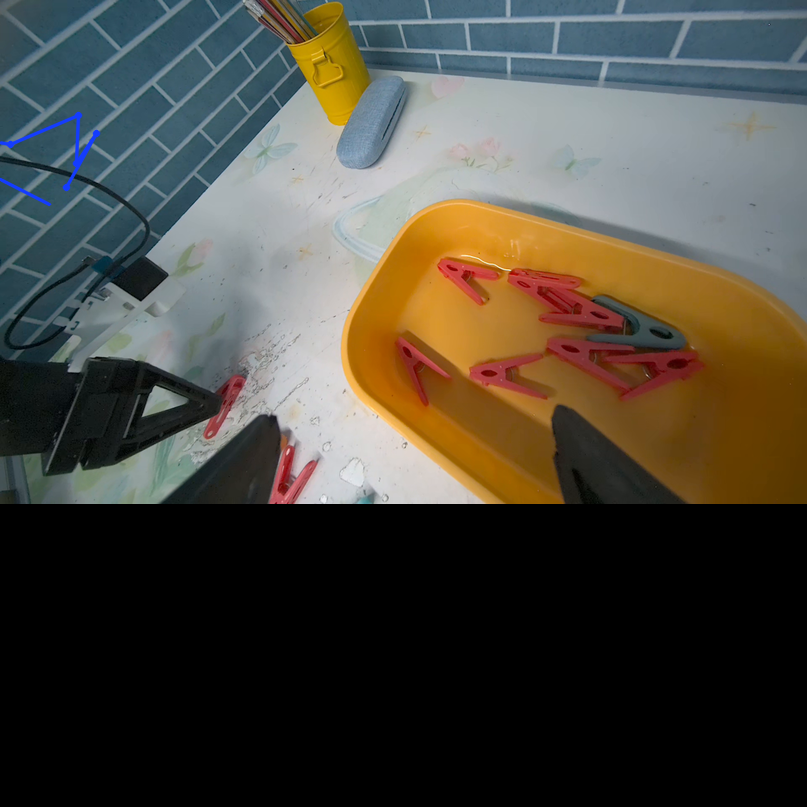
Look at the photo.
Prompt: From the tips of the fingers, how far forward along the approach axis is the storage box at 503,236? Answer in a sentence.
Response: Along the tool axis, the storage box at 503,236 sits beyond the tool tip by 16.4 centimetres.

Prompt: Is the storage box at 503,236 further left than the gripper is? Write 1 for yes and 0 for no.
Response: 0

